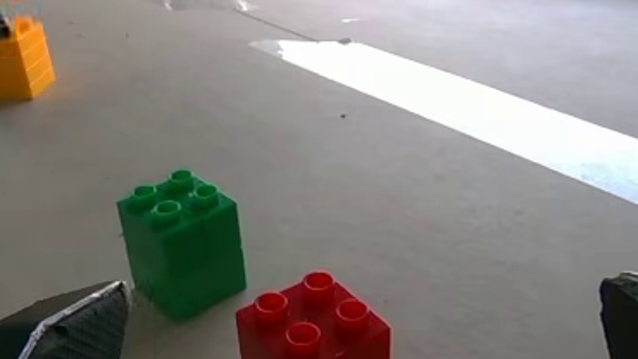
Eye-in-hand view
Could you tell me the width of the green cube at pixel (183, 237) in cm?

4.1 cm

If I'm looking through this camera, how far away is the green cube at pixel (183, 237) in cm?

22.4 cm

